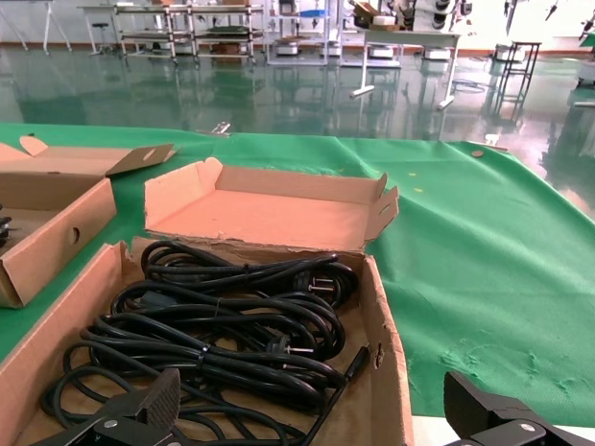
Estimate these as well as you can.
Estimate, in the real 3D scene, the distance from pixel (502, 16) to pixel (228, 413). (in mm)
5095 millimetres
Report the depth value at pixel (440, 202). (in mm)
511 millimetres
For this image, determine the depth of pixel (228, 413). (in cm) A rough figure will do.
25 centimetres
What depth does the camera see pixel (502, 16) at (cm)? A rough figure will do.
410 centimetres
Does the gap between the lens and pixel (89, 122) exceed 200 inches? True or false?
false
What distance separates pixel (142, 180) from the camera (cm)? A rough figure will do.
56 centimetres
